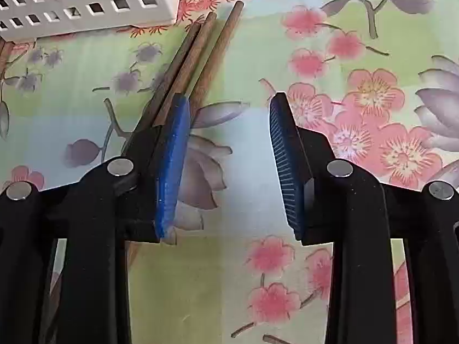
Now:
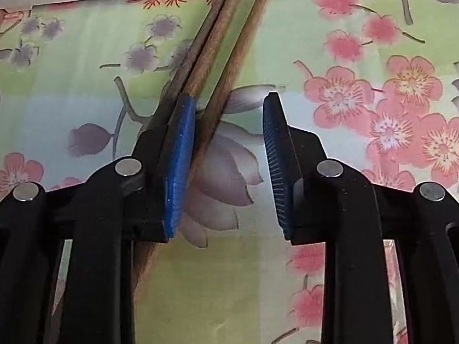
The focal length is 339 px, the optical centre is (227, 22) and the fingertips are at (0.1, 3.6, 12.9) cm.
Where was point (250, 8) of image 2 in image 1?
[219, 33]
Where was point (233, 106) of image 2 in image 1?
[201, 121]
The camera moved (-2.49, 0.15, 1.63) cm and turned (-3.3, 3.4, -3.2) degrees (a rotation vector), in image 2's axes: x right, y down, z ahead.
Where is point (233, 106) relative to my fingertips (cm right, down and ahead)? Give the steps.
Same point in image 1: (201, 121)
Lens distortion: small
Without the rotation = (201, 121) rotated by (3.3, -3.4, 3.2) degrees = (176, 99)
Shift in x = 176 − 233 = -57 px
Pixels from centre = 176 − 227 = -51 px
Depth = (focal length × move right − pixels from centre × move ahead) / shift = (339 × (-2.49) − (-51) × 1.63) / (-57) = (-844.11 − (-83.13)) / (-57) = -760.98 / (-57) = 13.4 cm
Right of the camera = (x − centre x) × depth / focal length = (233 − 227) × 13.4 / 339 = 0.2 cm
Down from the camera = (y − centre y) × depth / focal length = (106 − 22) × 13.4 / 339 = 3.3 cm
Offset = (right, down, depth) − fingertips = (0.2, 3.3, 13.4) − (0.1, 3.6, 12.9) = (0.1, -0.3, 0.5) cm
Between the fingers? maybe
